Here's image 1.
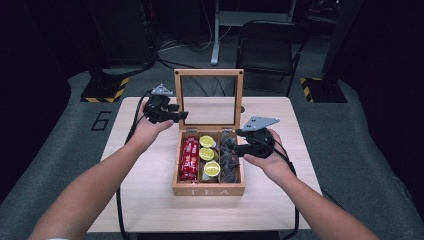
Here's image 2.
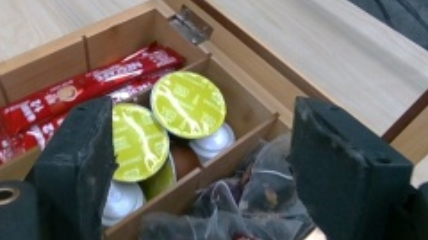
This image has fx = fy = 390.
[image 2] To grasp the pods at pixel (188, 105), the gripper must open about 54 mm.
